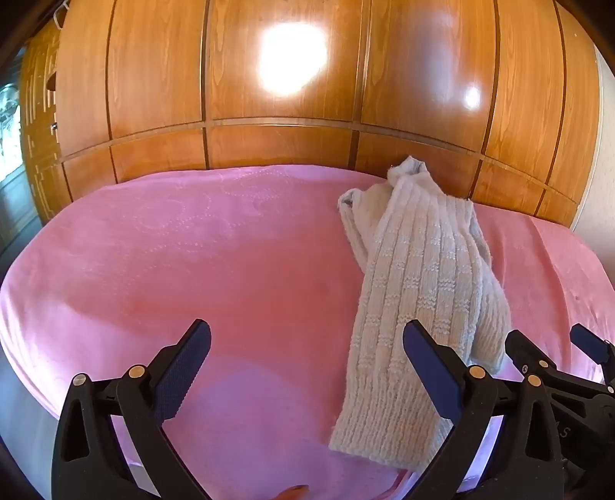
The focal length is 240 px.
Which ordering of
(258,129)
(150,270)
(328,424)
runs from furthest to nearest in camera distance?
(258,129) → (150,270) → (328,424)

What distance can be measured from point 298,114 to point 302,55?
143 mm

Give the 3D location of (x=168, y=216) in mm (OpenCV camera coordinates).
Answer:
(-218, -64, 321)

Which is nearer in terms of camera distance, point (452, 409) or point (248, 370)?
point (452, 409)

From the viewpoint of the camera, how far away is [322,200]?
1.287 feet

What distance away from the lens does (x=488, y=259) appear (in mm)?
258

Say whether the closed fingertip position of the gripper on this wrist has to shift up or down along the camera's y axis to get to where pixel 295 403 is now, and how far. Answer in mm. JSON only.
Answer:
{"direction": "down", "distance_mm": 78}

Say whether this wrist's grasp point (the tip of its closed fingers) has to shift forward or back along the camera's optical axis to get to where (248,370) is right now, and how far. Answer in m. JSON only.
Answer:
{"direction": "forward", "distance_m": 0.046}

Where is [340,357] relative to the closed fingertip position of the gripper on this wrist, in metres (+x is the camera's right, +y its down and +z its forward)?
(0.028, 0.052, 0.061)

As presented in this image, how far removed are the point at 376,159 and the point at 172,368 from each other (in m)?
0.549

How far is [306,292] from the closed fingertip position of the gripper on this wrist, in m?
0.117

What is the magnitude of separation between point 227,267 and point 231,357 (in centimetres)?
10.9

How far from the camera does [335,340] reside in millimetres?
205

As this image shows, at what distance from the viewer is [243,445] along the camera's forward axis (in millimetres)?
129

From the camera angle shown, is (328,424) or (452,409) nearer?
(452,409)

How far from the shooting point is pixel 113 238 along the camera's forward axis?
0.877ft

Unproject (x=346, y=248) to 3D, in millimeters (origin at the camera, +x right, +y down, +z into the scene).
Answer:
(50, -12, 306)

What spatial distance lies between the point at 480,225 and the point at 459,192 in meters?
0.210

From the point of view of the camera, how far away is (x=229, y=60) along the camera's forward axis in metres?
0.364

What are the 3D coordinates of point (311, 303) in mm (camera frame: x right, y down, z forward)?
(3, 47, 237)

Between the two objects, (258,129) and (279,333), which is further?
(258,129)

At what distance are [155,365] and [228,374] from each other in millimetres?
121

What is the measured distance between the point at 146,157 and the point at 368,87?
0.569 m

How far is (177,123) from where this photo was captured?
440 millimetres

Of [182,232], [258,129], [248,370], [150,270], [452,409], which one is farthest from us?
[258,129]

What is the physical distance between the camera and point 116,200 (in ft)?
1.220

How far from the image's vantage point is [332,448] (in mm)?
122
